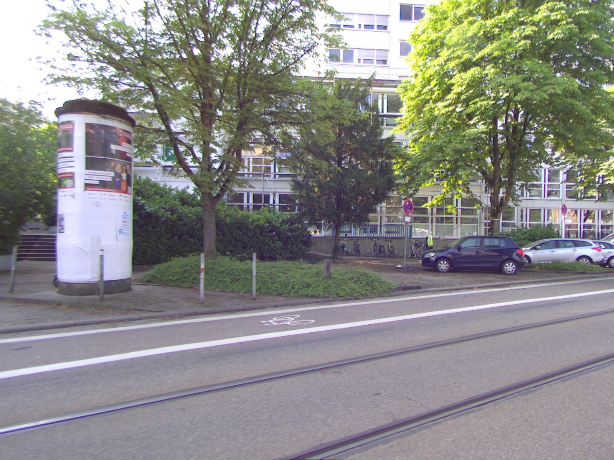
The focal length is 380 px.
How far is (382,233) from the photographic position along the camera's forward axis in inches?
1052

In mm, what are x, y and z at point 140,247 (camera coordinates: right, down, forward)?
(-3910, 404, 8943)

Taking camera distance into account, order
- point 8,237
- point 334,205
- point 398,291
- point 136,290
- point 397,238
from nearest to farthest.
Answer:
point 136,290 → point 398,291 → point 8,237 → point 334,205 → point 397,238

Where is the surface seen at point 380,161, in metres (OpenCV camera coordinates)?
(3.70, -3.31, 19.10)

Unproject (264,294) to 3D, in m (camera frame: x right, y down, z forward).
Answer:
(-0.99, 1.47, 8.95)

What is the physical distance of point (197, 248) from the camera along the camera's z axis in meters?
14.7

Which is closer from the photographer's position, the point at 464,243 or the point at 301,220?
the point at 464,243

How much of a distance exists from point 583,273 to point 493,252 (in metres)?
3.24

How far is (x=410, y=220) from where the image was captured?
25.4 metres

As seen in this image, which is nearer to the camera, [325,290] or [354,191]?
[325,290]

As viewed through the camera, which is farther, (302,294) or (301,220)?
(301,220)

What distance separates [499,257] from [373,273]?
25.7 ft

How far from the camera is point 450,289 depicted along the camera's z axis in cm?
1018

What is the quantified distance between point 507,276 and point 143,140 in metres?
11.9

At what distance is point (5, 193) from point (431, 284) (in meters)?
11.5

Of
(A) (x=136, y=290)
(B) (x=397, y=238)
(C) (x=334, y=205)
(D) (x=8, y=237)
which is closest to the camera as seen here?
(A) (x=136, y=290)

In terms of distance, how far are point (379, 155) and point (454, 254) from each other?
6.65 metres

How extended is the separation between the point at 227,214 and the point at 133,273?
6696mm

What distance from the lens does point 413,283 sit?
10.6m

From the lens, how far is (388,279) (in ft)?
33.9

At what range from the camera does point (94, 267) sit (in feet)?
42.2

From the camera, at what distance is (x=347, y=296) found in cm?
920

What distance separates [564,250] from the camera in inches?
737
